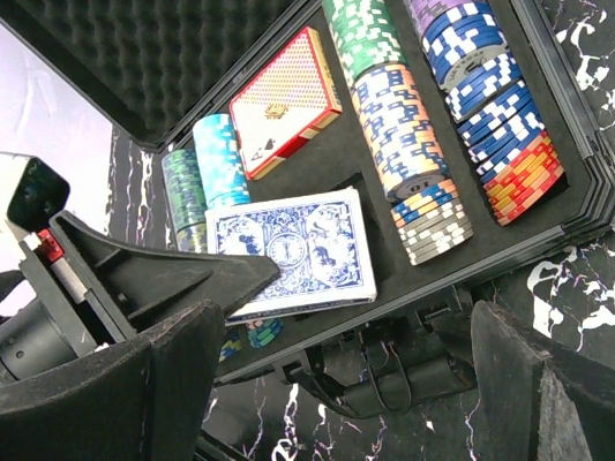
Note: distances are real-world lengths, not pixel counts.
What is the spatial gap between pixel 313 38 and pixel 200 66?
13.2cm

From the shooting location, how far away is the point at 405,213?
257 millimetres

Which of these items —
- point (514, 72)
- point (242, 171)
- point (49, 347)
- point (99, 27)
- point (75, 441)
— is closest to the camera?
point (75, 441)

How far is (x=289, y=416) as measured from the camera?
41.2 centimetres

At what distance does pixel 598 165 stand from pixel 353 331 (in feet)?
0.542

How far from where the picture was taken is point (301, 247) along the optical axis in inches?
11.41

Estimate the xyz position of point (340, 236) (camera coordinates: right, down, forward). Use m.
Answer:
(0.020, 0.004, 0.291)

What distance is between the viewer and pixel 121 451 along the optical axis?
0.092m

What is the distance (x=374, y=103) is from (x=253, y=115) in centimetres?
12.1

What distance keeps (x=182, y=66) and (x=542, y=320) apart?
33.9cm

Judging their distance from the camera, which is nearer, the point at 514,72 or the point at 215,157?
the point at 514,72

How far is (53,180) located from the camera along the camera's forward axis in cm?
32.8

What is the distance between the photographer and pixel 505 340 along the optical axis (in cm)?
10.7

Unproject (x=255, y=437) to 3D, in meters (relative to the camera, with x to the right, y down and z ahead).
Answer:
(-0.045, 0.183, 0.442)

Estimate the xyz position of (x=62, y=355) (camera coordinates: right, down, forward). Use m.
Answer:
(-0.122, 0.063, 0.265)

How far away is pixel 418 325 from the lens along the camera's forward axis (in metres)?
0.270

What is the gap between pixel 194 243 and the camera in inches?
15.91

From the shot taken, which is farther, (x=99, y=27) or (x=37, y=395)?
(x=99, y=27)

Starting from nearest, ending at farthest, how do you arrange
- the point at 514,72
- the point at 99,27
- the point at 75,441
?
the point at 75,441 → the point at 514,72 → the point at 99,27

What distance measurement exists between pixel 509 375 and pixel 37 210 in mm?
300

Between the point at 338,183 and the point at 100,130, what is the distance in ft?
1.605

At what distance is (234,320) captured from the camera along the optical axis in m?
0.288

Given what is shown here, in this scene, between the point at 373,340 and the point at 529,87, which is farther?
the point at 373,340
